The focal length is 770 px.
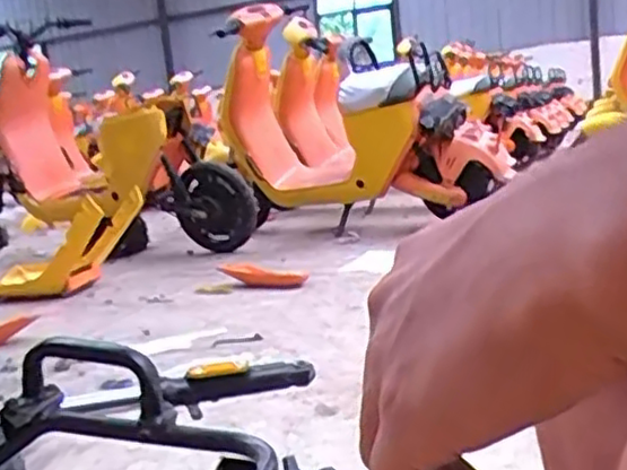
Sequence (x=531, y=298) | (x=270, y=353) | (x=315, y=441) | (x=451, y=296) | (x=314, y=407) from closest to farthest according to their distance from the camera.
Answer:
(x=531, y=298) → (x=451, y=296) → (x=315, y=441) → (x=314, y=407) → (x=270, y=353)

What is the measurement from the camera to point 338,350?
1800 mm

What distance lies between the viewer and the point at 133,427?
2.101 ft

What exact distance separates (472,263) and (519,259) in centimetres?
1.6

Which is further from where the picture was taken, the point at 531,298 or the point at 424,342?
the point at 424,342

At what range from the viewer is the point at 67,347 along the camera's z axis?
67.6 cm

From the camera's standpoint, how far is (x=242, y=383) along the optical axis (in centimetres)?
94.9

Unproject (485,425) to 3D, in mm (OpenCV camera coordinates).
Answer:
(41, 46, 185)

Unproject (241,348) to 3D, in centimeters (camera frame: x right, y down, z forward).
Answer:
(-17.4, 27.3, 186.1)

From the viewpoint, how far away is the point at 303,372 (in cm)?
96.9

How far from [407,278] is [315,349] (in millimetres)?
1632

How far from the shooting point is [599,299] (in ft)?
0.50

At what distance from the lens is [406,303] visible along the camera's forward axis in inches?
8.30

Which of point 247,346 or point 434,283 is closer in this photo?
point 434,283

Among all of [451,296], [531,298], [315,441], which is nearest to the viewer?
[531,298]

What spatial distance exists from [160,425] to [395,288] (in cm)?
48.1

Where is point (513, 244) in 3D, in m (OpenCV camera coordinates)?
(0.045, 0.002, 0.173)

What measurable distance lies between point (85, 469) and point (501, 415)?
47.32 inches

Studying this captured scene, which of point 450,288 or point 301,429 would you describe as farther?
point 301,429

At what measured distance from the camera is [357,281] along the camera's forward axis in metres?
2.51

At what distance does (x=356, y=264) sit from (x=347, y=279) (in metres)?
0.19

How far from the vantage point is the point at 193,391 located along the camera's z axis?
0.91 metres

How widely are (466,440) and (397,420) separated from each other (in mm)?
22
